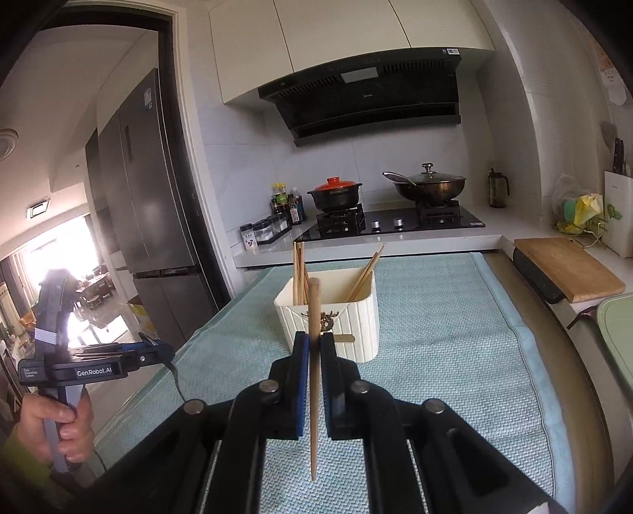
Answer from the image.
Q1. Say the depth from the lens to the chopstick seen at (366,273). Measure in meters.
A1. It's 0.431 m away.

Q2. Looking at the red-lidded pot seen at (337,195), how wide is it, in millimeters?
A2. Best guess: 200 mm.

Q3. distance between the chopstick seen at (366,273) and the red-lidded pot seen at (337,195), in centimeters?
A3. That's roughly 64.4 cm.

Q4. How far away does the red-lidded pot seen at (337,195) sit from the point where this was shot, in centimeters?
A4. Depth: 98.4 cm.

